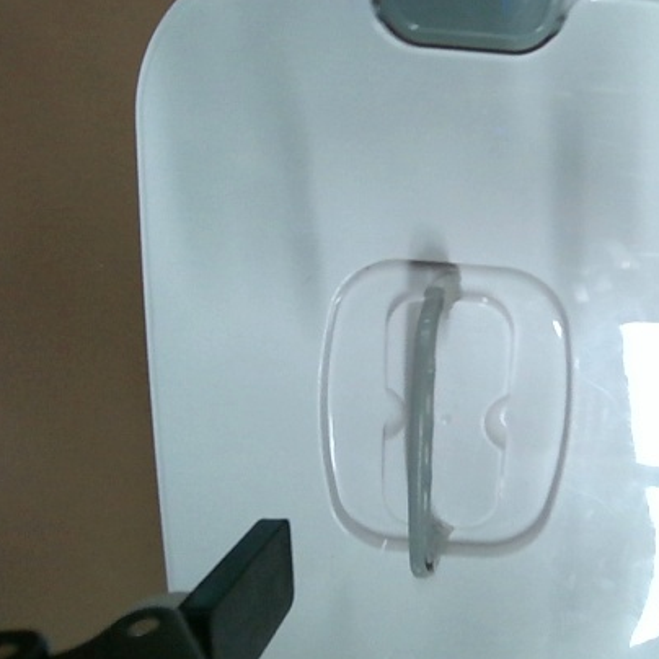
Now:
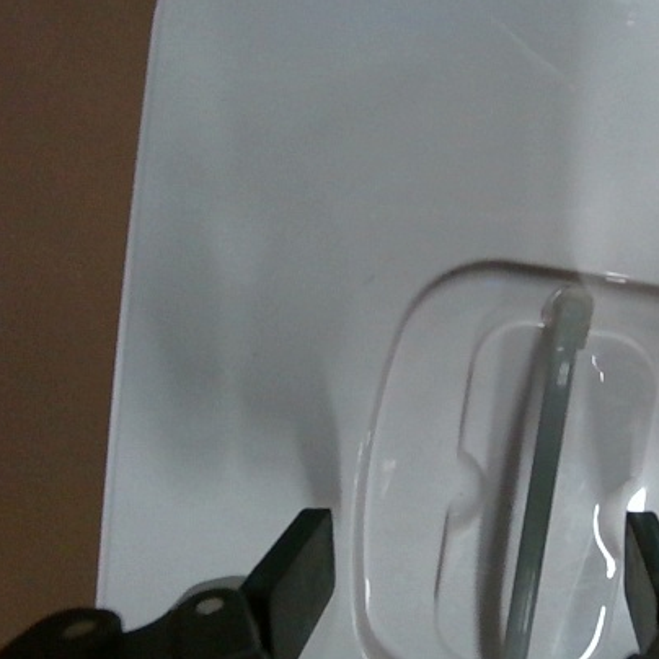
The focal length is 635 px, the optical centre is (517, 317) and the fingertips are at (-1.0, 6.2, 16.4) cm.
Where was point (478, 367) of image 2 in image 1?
[391, 331]
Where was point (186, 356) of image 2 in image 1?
[193, 341]
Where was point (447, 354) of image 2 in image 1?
[370, 326]
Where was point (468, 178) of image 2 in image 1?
[369, 204]
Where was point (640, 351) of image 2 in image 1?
[499, 311]
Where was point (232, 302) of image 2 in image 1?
[218, 302]
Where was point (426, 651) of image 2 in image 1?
[380, 519]
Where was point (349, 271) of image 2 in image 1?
[296, 274]
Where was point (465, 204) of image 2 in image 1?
[369, 222]
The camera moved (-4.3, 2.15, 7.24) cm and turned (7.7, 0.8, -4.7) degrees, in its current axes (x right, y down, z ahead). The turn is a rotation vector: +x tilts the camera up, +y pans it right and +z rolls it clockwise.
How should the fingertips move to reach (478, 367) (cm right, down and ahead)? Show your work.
In image 1: (391, 331)
Lens distortion: small
With the camera's turn undone = (391, 331) rotated by (-7.7, -0.8, 4.7) degrees = (376, 406)
Parallax in x = 376 - 478 = -102 px
Pixels from centre = 376 - 517 = -141 px
Depth = (focal length × move right - pixels from centre × move ahead) / parallax = (635 × (-4.3) - (-141) × 7.24) / (-102) = (-2730.5 - (-1020.84)) / (-102) = -1709.66 / (-102) = 16.8 cm
Right of the camera = (x - centre x) × depth / focal length = (478 - 517) × 16.8 / 635 = -1.0 cm
Down from the camera = (y - centre y) × depth / focal length = (367 - 317) × 16.8 / 635 = 1.3 cm
From the fingertips = (right, down, depth) - fingertips = (-1.0, 1.3, 16.8) - (-1.0, 6.2, 16.4) = (0.0, -4.9, 0.4) cm
If I closed now, would that point be between the fingertips? no
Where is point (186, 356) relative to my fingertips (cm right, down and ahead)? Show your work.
In image 1: (193, 341)
Lens distortion: small
With the camera's turn undone = (193, 341) rotated by (-7.7, -0.8, 4.7) degrees = (174, 400)
Parallax in y = 400 - 356 = 44 px
Pixels from centre = 400 - 317 = 83 px
Depth = (focal length × move down - pixels from centre × move ahead) / parallax = (635 × 2.15 - 83 × 7.24) / 44 = (1365.25 - 600.92) / 44 = 764.33 / 44 = 17.4 cm
Right of the camera = (x - centre x) × depth / focal length = (186 - 517) × 17.4 / 635 = -9.1 cm
Down from the camera = (y - centre y) × depth / focal length = (356 - 317) × 17.4 / 635 = 1.1 cm
From the fingertips = (right, down, depth) - fingertips = (-9.1, 1.1, 17.4) - (-1.0, 6.2, 16.4) = (-8.1, -5.1, 1.0) cm
If I closed now, would that point be between the fingertips? no
